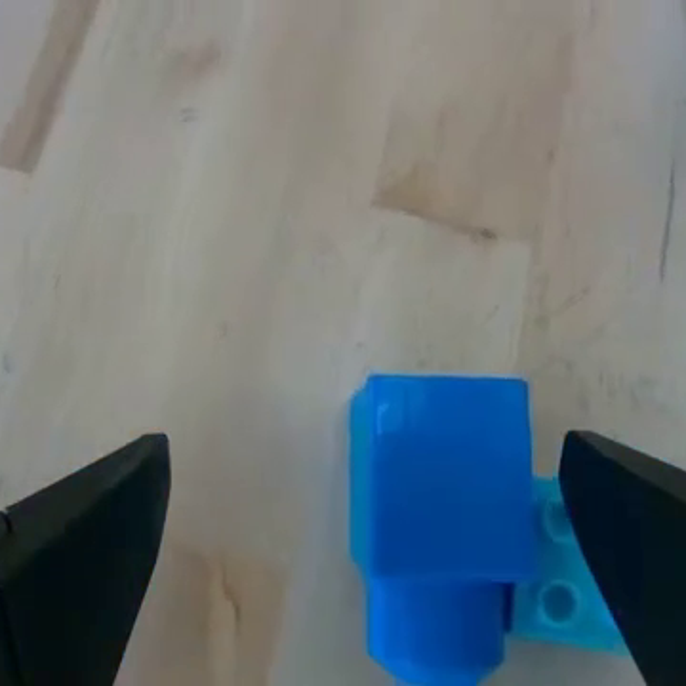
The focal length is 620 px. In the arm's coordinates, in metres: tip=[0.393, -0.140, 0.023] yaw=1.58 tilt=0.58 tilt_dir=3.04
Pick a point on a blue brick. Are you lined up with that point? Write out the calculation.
Blue brick: pixel (439, 498)
Where the gripper would land: (364, 459)
Gap right in the picture: about 0.014 m
Gap up in the picture: about -0.007 m
Picture right, in the arm's axes = (cos(yaw), sin(yaw)) = (cos(1.58), sin(1.58)) = (-0.009, 1.000)
Picture up, in the arm's axes = (-sin(yaw), cos(yaw)) = (-1.000, -0.009)
Move = gap right * picture right + gap up * picture up = 0.014 * (-0.009, 1.000) + (-0.007) * (-1.000, -0.009) = (0.007, 0.014) m
Target = tip + move = (0.393, -0.140) + (0.007, 0.014) = (0.400, -0.126) m
Distance to move = sqrt(0.007^2 + 0.014^2) = 0.016 m
Lined up (within 0.02 m)? 0.016 < 0.02, so yes
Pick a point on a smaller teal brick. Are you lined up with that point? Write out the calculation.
Smaller teal brick: pixel (559, 595)
Where the gripper would land: (364, 459)
Gap right in the picture: about 0.039 m
Gap up in the picture: about -0.026 m
Picture right, in the arm's axes = (cos(yaw), sin(yaw)) = (cos(1.58), sin(1.58)) = (-0.009, 1.000)
Picture up, in the arm's axes = (-sin(yaw), cos(yaw)) = (-1.000, -0.009)
Move = gap right * picture right + gap up * picture up = 0.039 * (-0.009, 1.000) + (-0.026) * (-1.000, -0.009) = (0.026, 0.039) m
Target = tip + move = (0.393, -0.140) + (0.026, 0.039) = (0.419, -0.101) m
Distance to move = sqrt(0.026^2 + 0.039^2) = 0.047 m
Lined up (within 0.02 m)? 0.047 >= 0.02, so no
